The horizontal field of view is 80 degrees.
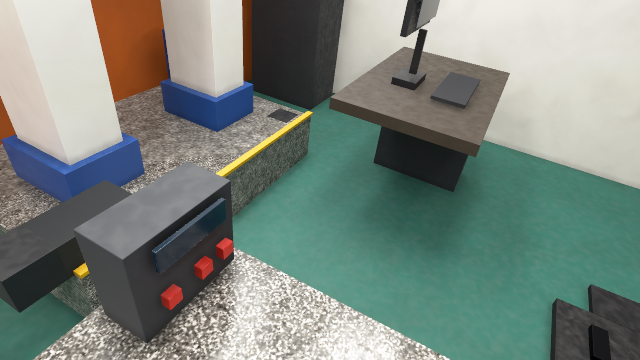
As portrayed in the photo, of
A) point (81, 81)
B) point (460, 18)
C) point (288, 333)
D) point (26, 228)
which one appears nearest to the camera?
point (288, 333)

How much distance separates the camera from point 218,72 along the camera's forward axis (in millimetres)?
2196

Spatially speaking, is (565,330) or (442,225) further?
(442,225)

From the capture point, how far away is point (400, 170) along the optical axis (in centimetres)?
274.1

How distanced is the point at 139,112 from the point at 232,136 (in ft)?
2.144

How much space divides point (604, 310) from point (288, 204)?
1.736 metres

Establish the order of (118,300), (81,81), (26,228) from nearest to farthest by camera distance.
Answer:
1. (118,300)
2. (26,228)
3. (81,81)

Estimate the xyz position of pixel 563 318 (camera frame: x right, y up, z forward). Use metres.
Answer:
(1.150, -0.654, 1.796)

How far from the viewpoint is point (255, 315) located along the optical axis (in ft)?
2.437

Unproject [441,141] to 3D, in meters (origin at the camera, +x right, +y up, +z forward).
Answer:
(0.521, 0.165, 1.632)

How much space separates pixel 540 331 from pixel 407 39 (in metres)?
2.388

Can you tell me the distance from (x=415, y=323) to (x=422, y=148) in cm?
122.7

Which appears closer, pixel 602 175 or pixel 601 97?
pixel 601 97

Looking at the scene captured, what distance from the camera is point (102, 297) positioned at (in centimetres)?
66.9

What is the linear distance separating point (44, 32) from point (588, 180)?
347.3cm

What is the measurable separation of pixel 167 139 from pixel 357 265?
50.94 inches

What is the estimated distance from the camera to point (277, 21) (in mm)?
3152

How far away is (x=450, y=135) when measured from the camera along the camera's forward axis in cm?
160.1

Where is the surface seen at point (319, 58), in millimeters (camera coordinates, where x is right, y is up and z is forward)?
(-4, 1027, 3215)

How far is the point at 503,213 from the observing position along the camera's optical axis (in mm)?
2488

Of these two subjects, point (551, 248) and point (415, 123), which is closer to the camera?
point (415, 123)

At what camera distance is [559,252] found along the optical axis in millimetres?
2239

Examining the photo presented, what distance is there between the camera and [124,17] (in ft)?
7.954
